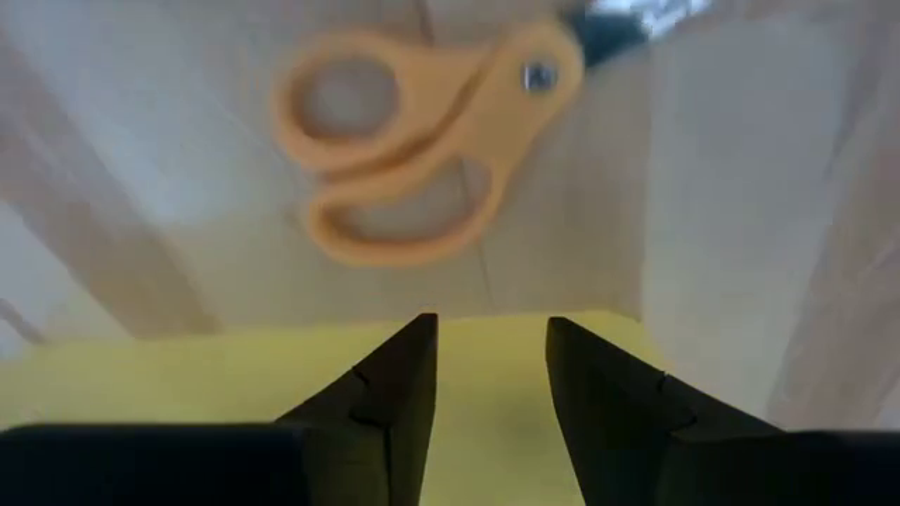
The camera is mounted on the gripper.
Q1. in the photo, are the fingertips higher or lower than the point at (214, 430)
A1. Higher.

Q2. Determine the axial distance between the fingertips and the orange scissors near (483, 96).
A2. 13mm forward.

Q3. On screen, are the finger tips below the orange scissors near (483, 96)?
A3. Yes.

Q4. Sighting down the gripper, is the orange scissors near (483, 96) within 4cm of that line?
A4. No.

